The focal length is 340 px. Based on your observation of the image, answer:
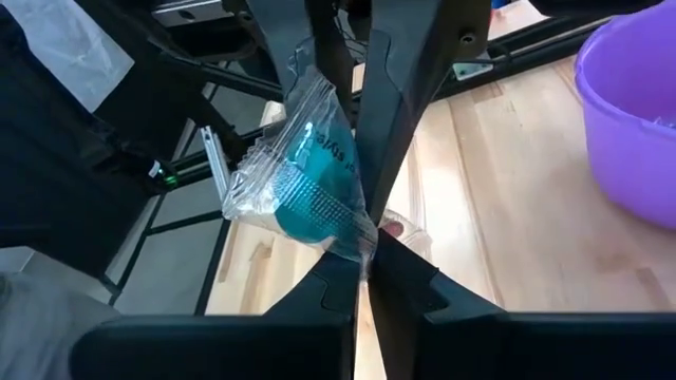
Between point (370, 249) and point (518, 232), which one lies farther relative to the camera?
point (518, 232)

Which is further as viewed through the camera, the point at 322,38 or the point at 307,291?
the point at 322,38

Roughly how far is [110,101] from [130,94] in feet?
0.58

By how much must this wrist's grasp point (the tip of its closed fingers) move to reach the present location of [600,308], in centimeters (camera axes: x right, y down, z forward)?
(20.6, 8.0, 17.0)

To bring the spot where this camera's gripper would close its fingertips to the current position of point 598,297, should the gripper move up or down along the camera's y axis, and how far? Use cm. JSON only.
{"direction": "down", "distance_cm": 7.2}

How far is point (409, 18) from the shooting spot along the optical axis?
3.44 inches

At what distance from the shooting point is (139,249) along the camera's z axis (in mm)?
2237

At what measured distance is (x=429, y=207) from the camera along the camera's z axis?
41.4 centimetres

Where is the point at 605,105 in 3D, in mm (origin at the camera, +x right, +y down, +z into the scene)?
(186, -58, 235)

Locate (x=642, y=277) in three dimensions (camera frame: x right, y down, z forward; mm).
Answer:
(251, 72, 279)

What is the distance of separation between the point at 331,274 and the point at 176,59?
20.37 inches

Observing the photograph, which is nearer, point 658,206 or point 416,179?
point 658,206

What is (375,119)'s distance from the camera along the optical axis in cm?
9.2

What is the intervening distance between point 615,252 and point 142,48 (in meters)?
0.60

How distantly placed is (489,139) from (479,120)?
4.0 centimetres

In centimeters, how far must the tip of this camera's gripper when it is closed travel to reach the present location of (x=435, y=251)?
28.7

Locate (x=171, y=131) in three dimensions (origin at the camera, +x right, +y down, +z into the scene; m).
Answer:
(-1.356, -0.474, 2.825)

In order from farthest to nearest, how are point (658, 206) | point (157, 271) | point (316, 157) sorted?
point (157, 271)
point (658, 206)
point (316, 157)

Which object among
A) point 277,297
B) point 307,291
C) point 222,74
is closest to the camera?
point 307,291

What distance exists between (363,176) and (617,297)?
30.2 centimetres

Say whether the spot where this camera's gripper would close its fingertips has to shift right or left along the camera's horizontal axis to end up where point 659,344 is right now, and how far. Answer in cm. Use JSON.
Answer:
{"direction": "right", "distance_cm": 2.4}

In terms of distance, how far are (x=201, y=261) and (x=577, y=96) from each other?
184.8cm

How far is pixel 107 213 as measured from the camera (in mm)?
2293

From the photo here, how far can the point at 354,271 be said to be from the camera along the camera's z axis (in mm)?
75

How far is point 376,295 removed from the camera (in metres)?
0.09

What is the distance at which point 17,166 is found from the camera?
6.268 ft

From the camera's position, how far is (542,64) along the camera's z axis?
473mm
